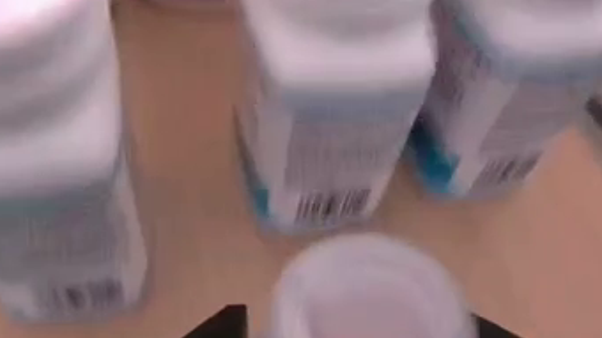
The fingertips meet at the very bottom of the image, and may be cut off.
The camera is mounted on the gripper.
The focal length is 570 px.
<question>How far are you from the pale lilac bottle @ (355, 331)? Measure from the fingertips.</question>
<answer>1.6 cm</answer>
